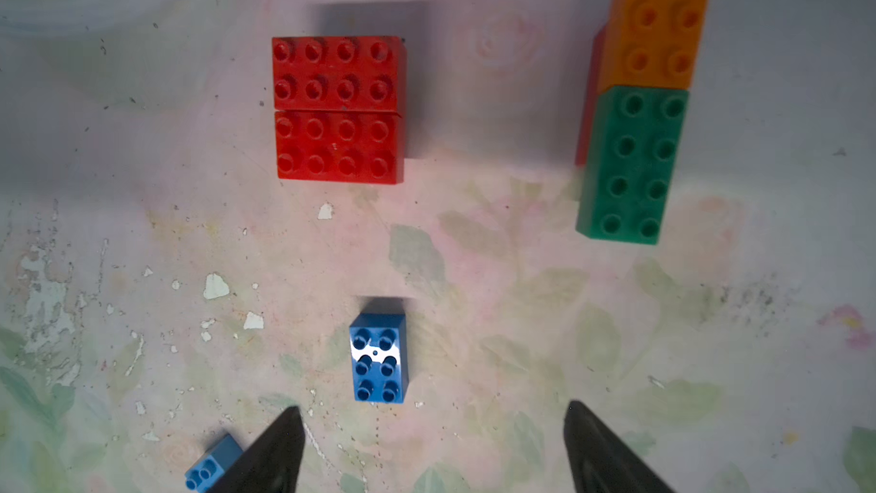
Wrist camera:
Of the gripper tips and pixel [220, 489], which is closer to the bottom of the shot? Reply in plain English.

Pixel [220, 489] is closer to the bottom edge than the gripper tips.

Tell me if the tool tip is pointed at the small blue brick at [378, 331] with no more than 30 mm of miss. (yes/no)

no

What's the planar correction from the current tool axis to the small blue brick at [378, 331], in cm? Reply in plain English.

The sideways and vertical offset from the gripper's axis to the small blue brick at [378, 331] is 3.0 cm left and 5.1 cm down.

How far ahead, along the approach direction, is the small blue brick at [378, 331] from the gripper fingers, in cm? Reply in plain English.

Measured along the approach axis, the fingertips are short of the small blue brick at [378, 331] by 8.9 cm.

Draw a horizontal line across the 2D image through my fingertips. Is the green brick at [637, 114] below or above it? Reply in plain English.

In the 2D image, the green brick at [637, 114] is above the fingertips.

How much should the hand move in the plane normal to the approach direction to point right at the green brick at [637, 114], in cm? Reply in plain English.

To center the green brick at [637, 114] on the tool axis, the gripper moves 9.0 cm right and 6.8 cm up.

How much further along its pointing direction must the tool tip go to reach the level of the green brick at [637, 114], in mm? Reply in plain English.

Along the tool axis, the green brick at [637, 114] sits beyond the tool tip by 84 mm.

